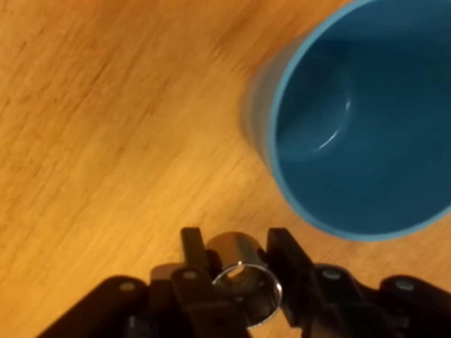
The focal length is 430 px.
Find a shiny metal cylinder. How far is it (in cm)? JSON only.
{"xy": [246, 282], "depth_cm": 15.2}
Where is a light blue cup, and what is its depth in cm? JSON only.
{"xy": [381, 99], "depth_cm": 19.1}
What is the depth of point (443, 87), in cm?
15.8
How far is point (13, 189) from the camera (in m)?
0.216
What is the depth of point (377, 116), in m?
0.194
